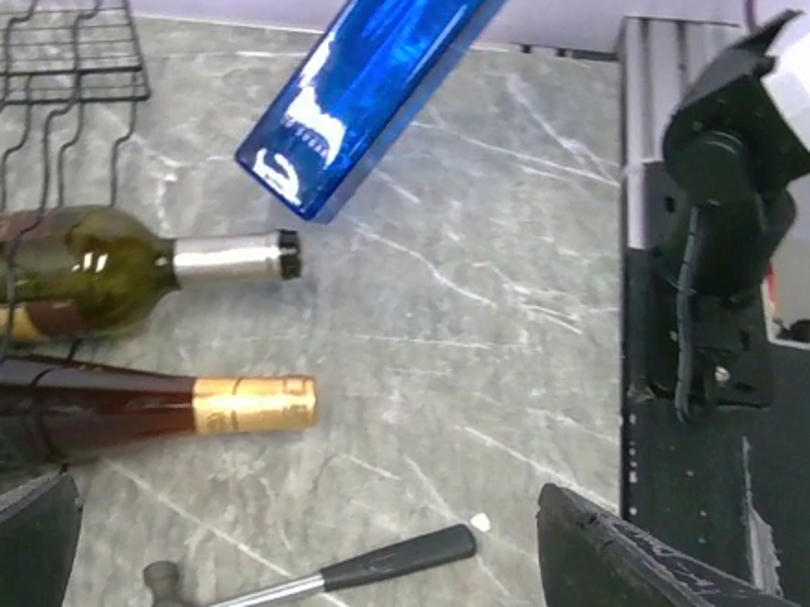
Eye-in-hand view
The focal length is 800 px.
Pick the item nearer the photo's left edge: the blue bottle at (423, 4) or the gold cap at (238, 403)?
the gold cap

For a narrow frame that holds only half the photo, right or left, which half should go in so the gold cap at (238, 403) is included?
left

